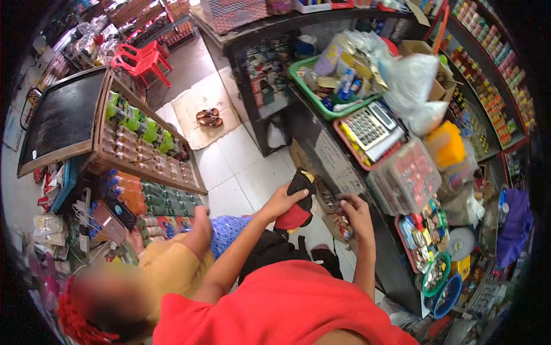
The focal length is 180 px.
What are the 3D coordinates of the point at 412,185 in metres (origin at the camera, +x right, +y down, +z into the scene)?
(0.399, 0.040, 0.387)

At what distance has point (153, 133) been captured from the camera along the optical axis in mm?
964

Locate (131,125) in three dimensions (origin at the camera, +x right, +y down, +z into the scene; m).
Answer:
(-0.780, -0.250, 0.714)

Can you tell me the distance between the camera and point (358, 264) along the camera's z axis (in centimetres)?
34.1

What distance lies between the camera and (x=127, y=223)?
47.0 centimetres

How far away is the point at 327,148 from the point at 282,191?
375 millimetres

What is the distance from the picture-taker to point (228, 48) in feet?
1.344

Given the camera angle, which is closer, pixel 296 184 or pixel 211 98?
pixel 296 184

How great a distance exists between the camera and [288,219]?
421mm

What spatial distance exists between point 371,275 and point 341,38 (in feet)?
2.613

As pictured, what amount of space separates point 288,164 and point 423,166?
1045 millimetres

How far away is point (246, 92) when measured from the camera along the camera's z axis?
627 mm

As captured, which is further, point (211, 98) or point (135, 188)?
point (211, 98)

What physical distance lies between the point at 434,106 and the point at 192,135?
5.473ft

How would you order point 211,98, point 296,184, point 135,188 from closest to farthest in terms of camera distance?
point 296,184 < point 135,188 < point 211,98

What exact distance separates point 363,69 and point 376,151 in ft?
0.949

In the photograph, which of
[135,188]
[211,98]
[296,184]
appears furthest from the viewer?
[211,98]

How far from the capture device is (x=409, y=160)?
1.376ft

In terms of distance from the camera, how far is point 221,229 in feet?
2.051

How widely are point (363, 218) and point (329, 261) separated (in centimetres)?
32.4

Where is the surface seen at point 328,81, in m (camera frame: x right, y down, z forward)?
(0.213, -0.349, 0.598)

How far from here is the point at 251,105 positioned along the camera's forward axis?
2.280ft
